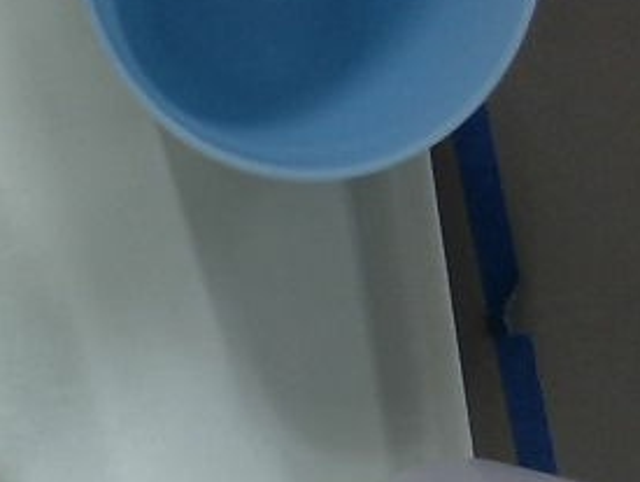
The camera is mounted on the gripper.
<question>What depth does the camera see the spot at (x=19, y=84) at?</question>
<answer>24.9 cm.</answer>
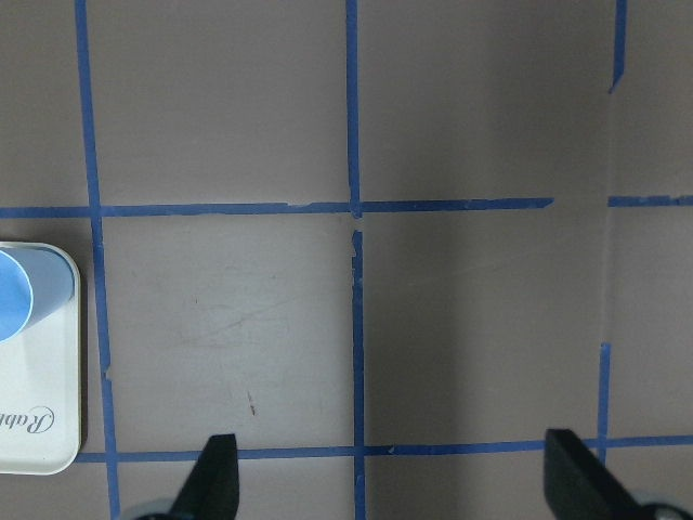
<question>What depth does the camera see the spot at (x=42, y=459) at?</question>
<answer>48.3 cm.</answer>
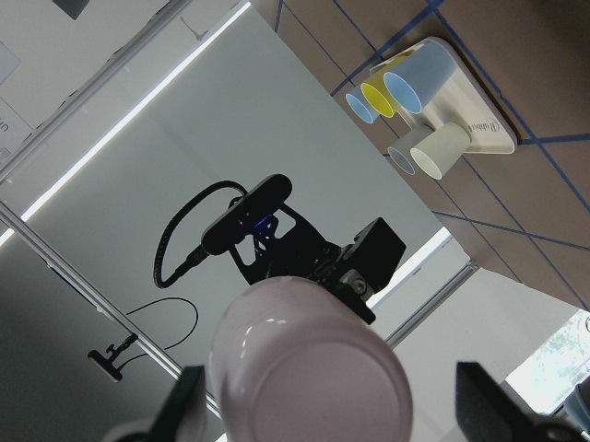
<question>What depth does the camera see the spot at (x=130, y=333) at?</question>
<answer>128.9 cm.</answer>
